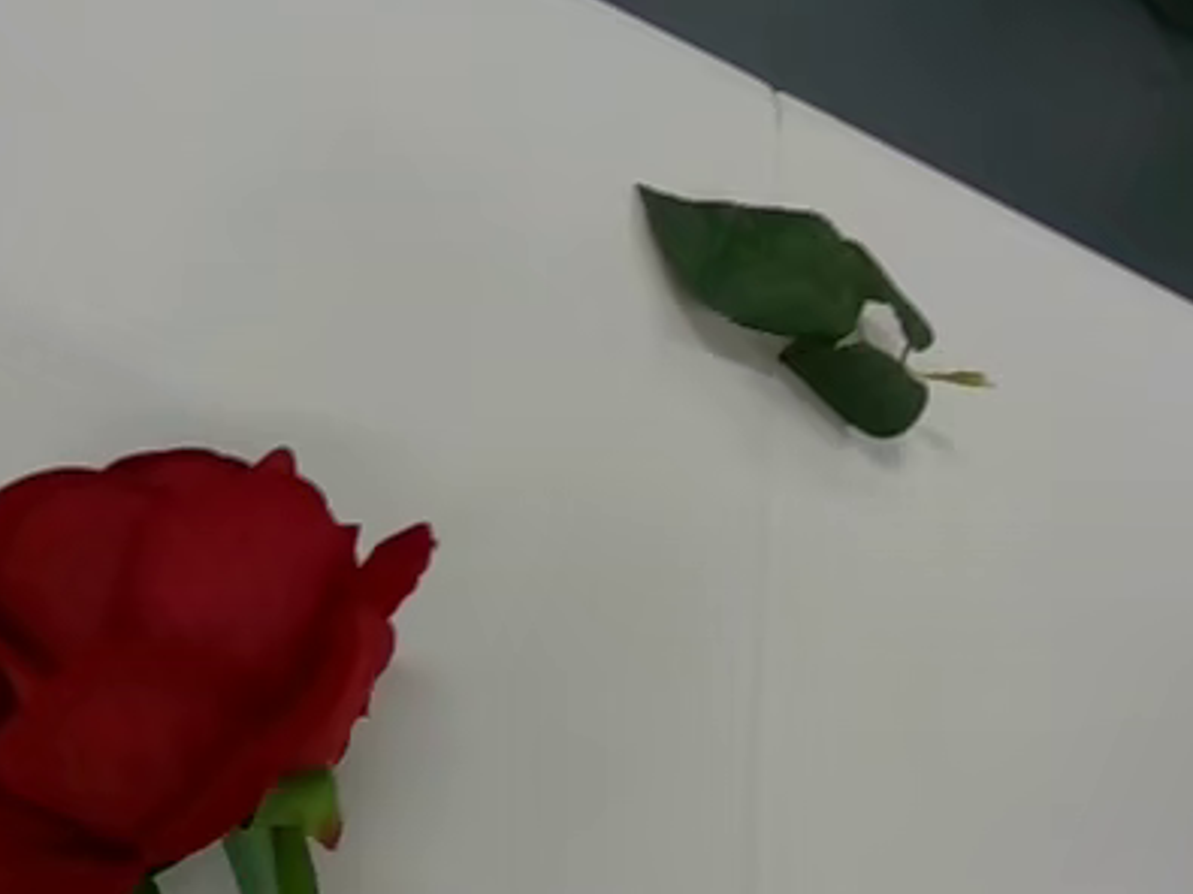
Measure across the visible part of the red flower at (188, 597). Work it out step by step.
Physical size ≈ 6.7 cm
Edge pixels: (176, 863), (196, 452)
Size in pixels = sqrt((196 - 176)^2 + (863 - 452)^2) = 411 px
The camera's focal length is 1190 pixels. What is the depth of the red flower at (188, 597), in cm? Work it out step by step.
Depth = focal length * physical size / size in pixels = 1190 * 6.7 / 411 = 19.4 cm
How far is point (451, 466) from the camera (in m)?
0.29
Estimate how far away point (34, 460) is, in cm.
24.3
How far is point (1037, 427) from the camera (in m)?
0.41
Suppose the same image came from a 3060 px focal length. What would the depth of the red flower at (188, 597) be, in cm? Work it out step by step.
Depth = focal length * physical size / size in pixels = 3060 * 6.7 / 411 = 49.9 cm
